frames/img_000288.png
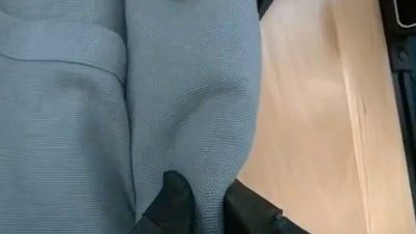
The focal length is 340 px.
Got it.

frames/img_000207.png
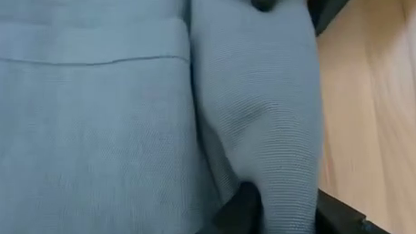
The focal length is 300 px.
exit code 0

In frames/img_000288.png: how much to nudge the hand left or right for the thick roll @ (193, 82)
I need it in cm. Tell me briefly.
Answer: Taken left-right from the claw, the thick roll @ (193, 82) is located 0.3 centimetres left.
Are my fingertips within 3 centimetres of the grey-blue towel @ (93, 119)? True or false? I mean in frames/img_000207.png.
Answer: False
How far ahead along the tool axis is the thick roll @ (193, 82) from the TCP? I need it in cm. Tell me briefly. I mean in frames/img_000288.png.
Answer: The axial distance from the jaws to the thick roll @ (193, 82) is 0.8 centimetres.
